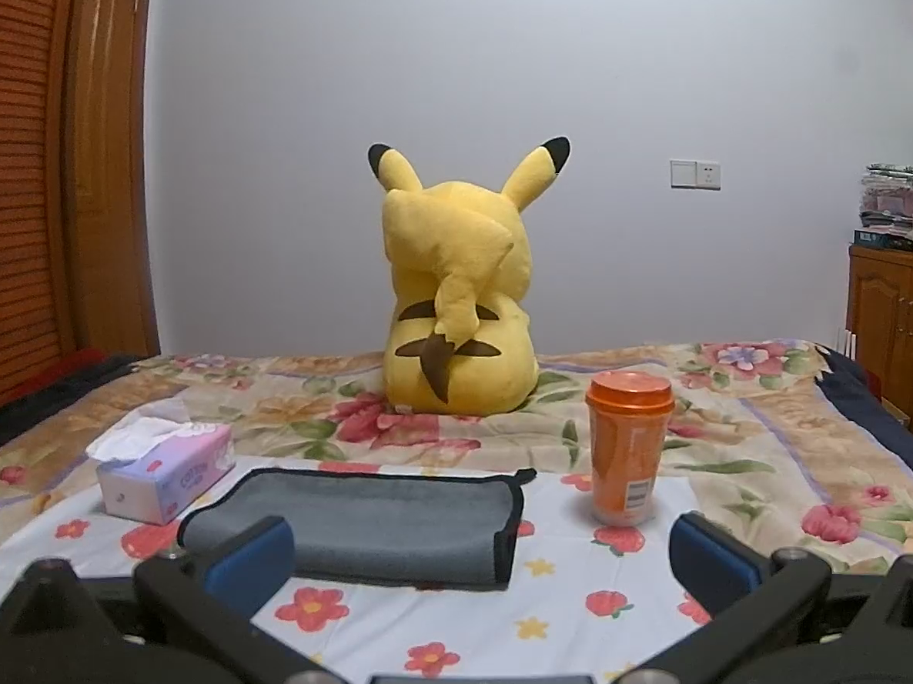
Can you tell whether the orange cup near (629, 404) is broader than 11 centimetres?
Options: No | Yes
No

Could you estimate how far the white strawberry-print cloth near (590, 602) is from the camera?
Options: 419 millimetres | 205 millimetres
419 millimetres

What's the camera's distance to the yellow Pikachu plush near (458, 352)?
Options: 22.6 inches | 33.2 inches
33.2 inches

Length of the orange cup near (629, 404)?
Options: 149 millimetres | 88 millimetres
149 millimetres

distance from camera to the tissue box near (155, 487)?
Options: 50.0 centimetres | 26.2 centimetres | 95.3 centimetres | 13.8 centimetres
50.0 centimetres

